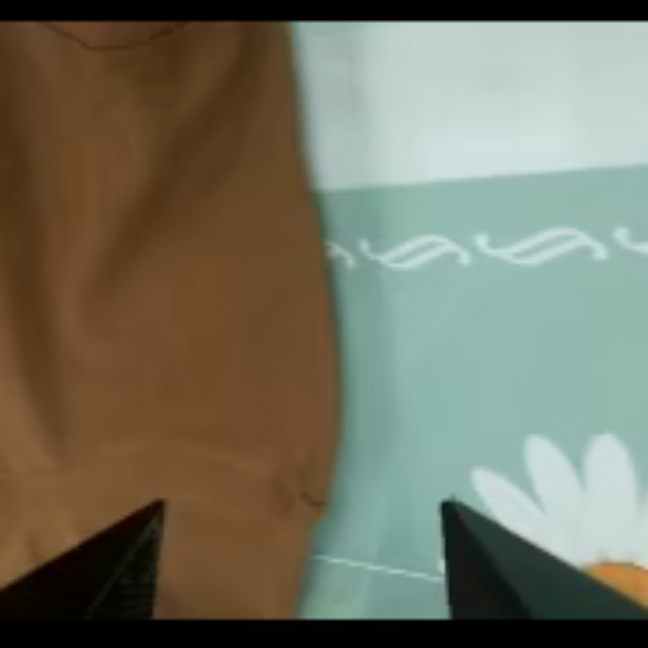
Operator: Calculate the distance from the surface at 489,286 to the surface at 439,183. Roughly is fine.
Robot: 33 mm.
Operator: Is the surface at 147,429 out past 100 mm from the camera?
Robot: Yes.
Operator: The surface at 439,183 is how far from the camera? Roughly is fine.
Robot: 232 mm.
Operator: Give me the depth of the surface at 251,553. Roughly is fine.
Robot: 326 mm.
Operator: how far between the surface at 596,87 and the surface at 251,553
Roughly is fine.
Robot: 216 mm.
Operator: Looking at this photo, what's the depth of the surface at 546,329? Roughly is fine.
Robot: 235 mm.
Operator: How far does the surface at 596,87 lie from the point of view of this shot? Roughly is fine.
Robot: 204 mm.
